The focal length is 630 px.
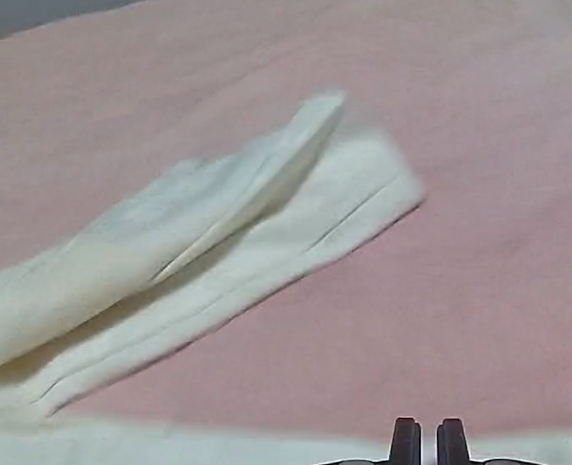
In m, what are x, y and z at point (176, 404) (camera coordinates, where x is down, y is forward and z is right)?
(0.056, 0.208, -0.039)

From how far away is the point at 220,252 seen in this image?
0.857ft

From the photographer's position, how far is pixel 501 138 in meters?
0.322

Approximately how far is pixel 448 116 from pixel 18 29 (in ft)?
5.053

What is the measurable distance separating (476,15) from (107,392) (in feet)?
1.405

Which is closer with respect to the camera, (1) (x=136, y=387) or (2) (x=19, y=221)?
(1) (x=136, y=387)

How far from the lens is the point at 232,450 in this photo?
188 mm

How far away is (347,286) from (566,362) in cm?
8.8

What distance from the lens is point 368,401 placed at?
196 mm

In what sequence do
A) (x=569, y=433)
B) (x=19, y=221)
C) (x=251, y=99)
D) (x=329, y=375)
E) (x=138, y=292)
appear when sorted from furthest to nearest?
(x=251, y=99), (x=19, y=221), (x=138, y=292), (x=329, y=375), (x=569, y=433)

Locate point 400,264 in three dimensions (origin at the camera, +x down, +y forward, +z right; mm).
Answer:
(13, 249, 45)

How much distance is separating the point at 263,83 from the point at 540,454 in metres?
0.320

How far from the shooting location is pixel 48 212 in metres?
0.334

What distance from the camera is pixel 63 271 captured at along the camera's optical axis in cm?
22.9

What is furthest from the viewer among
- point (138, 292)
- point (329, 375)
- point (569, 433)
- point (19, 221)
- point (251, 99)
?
point (251, 99)

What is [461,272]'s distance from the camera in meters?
0.239

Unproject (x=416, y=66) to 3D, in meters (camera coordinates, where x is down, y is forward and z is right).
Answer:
(-0.114, 0.417, 0.085)

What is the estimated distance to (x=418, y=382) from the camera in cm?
19.8

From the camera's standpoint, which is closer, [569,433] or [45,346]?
[569,433]

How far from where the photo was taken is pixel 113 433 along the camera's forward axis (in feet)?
0.657

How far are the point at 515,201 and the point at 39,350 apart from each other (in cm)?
21.3

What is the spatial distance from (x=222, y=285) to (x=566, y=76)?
0.899 ft

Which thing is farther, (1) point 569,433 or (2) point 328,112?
(2) point 328,112
